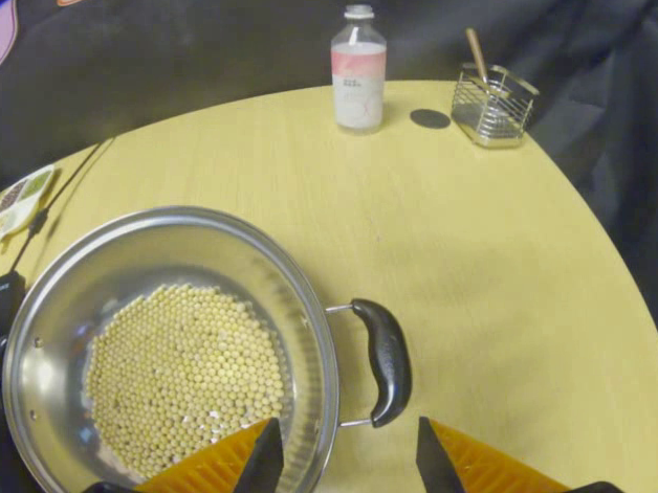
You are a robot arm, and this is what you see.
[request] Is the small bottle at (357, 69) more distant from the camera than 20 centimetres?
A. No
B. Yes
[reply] B
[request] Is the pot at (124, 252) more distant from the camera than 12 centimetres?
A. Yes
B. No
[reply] A
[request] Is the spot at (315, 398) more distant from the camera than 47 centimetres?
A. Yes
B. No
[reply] B
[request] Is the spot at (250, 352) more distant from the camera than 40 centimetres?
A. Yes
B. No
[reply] B
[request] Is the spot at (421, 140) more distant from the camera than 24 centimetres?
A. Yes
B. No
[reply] A
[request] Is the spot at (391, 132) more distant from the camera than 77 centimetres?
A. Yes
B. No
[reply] B
